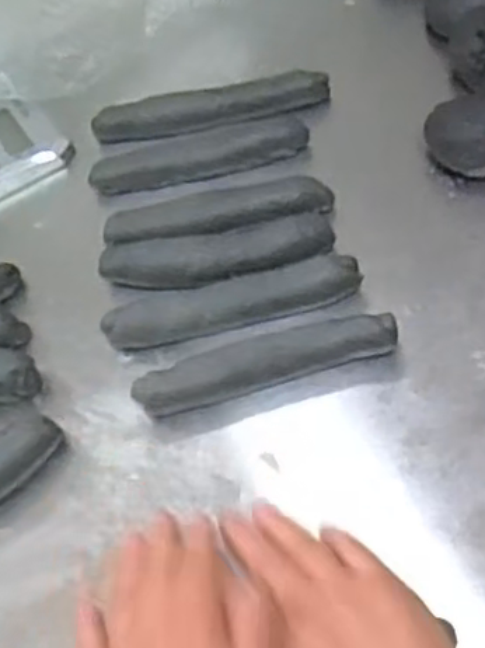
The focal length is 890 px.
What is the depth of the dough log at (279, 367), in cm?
50.6
